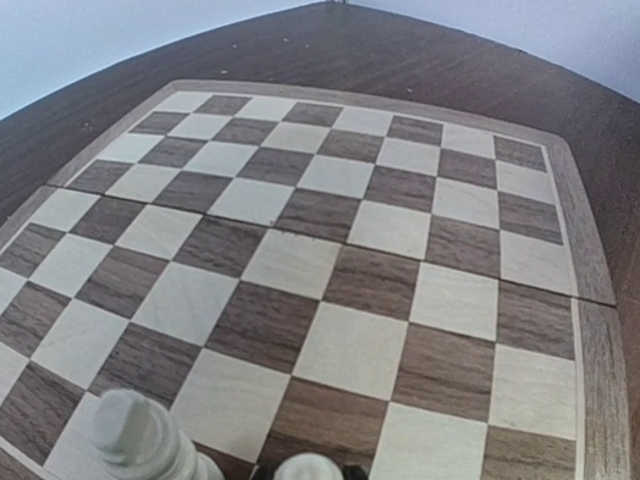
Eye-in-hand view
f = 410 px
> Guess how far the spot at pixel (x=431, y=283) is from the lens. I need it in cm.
14.4 centimetres
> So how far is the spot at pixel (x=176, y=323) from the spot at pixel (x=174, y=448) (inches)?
2.9 inches
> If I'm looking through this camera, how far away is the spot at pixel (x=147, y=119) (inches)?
9.7 inches
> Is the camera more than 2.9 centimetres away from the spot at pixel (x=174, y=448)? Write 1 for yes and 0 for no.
1
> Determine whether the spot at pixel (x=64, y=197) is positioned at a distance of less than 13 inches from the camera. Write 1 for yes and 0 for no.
1
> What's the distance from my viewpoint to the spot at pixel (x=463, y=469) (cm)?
9.6 centimetres
